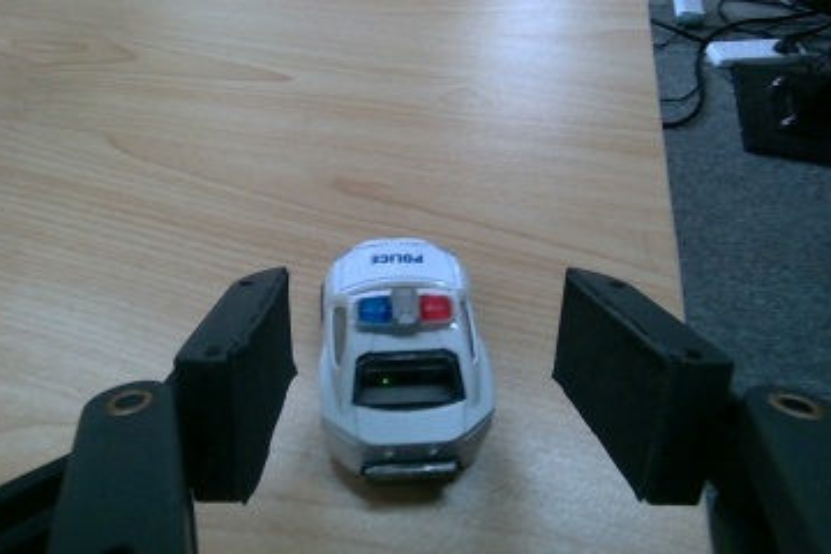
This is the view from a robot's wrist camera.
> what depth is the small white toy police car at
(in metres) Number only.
0.109
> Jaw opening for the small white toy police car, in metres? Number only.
0.037
